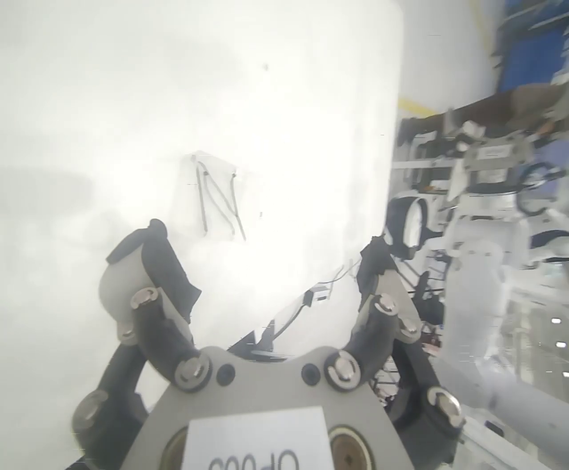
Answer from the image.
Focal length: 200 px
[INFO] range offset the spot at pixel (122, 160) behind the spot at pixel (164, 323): 13 centimetres
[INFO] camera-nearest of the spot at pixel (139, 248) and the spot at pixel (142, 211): the spot at pixel (139, 248)
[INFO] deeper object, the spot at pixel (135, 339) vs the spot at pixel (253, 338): the spot at pixel (253, 338)
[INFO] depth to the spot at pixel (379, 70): 47 centimetres
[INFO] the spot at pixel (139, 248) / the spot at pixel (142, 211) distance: 15 centimetres
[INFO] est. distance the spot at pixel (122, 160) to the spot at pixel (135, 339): 19 centimetres
